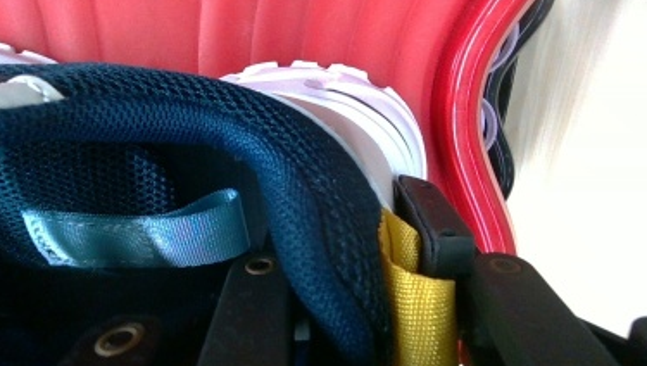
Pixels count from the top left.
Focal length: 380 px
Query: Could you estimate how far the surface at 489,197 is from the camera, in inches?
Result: Depth: 5.8 in.
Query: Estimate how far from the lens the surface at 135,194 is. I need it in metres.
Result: Roughly 0.093 m from the viewpoint.
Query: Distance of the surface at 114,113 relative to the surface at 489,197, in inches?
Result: 5.2 in
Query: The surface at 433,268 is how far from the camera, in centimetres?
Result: Its depth is about 7.4 cm.
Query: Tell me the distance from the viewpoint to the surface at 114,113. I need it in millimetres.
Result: 76 mm.
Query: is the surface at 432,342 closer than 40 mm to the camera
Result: Nope.
